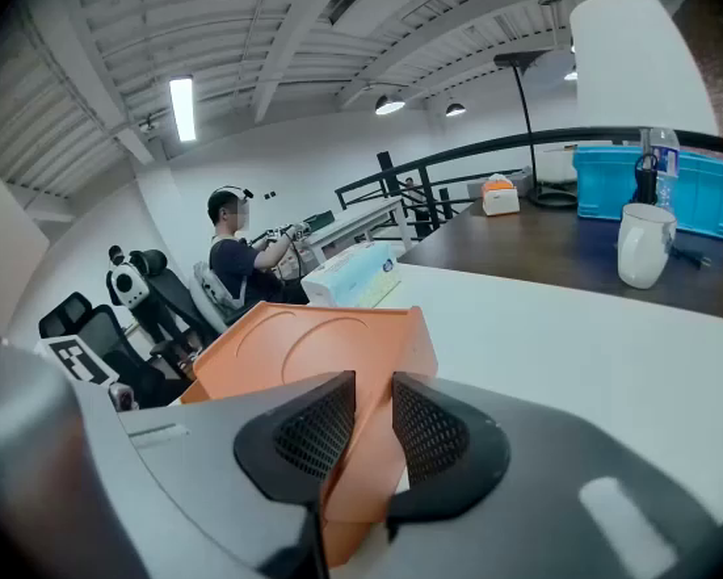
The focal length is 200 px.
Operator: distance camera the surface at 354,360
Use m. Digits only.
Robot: 0.137
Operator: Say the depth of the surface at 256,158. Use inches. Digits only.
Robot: 113.8
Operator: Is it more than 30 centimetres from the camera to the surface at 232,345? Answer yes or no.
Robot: no
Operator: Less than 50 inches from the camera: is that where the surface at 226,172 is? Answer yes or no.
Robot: no
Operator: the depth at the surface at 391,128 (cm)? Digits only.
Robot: 397.7
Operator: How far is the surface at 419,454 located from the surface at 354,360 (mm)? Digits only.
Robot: 73
